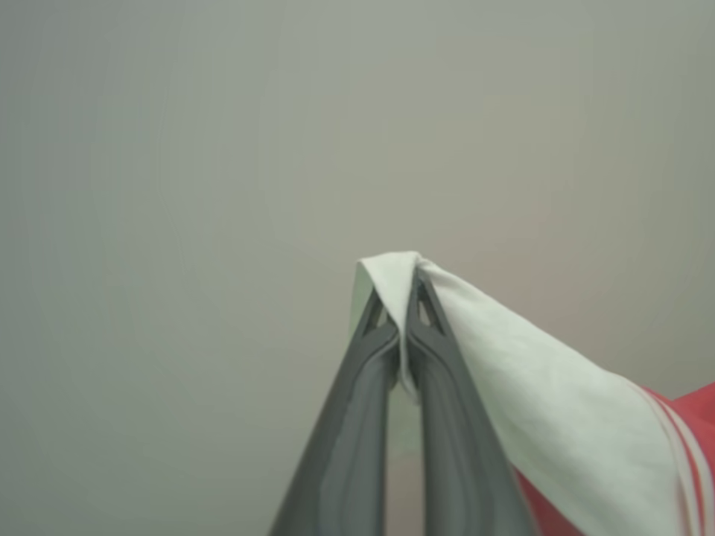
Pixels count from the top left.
- More than 800 millimetres between the camera and the spot at pixel (256, 467)? True or false?
- False.
- In three-dimensional space, how far apart are the spot at pixel (38, 215) and the spot at pixel (57, 409)? [millimetres]
- Roughly 169 millimetres.
- Work out how far the spot at pixel (38, 215) is from the camera's viewpoint. [millimetres]
- Roughly 306 millimetres.
- Next: the spot at pixel (688, 67) or the spot at pixel (146, 202), which is closer to the camera?
- The spot at pixel (146, 202).
